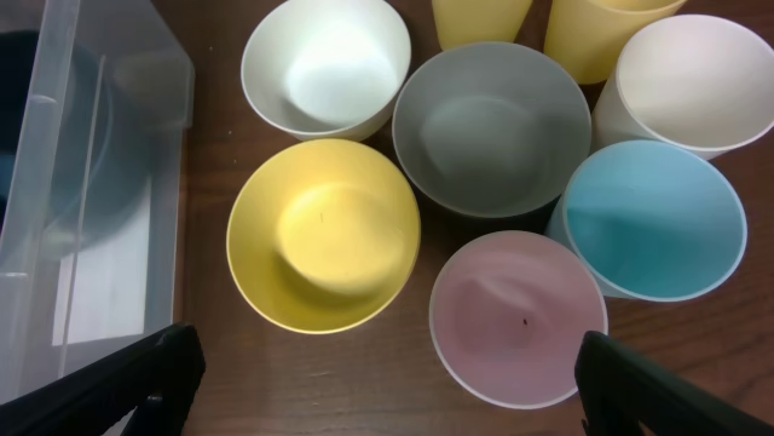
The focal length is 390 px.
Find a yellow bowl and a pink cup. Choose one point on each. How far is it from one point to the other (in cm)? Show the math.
Yellow bowl: pixel (323, 235), depth ≈ 27.8 cm
Pink cup: pixel (517, 303), depth ≈ 24.8 cm
Difference across the image ≈ 13.4 cm
Depth difference = 27.8 − 24.8 = 3.0 cm
Distance = √(difference across the image² + depth difference²) = √(13.4² + 3.0²) = 13.7 cm
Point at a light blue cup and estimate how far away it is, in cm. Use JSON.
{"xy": [648, 222], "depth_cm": 23.1}
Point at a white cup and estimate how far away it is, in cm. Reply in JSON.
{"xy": [327, 58], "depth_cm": 31.6}
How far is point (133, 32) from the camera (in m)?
0.256
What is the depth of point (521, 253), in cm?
20.0
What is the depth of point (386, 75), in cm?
30.7
